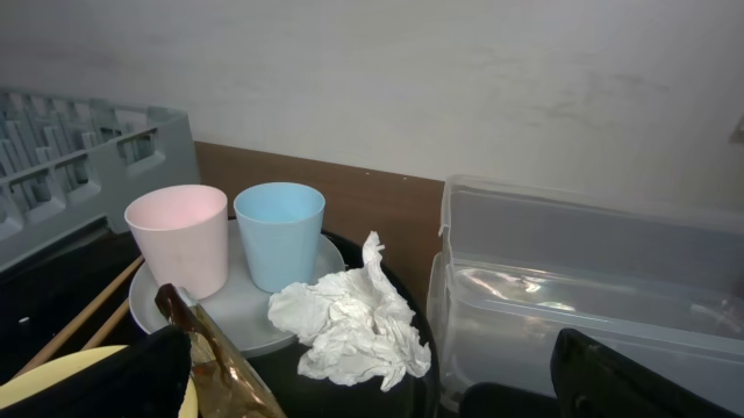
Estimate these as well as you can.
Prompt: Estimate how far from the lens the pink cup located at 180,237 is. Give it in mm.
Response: ~290 mm

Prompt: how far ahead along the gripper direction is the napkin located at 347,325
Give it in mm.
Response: ~154 mm

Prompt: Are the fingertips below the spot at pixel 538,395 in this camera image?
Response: no

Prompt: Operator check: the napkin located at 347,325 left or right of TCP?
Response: left

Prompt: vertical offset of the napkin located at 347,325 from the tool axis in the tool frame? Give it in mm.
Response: 131 mm down

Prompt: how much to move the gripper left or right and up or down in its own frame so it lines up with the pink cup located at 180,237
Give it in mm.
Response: 146 mm to the left and 70 mm down

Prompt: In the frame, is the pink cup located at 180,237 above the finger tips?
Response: yes

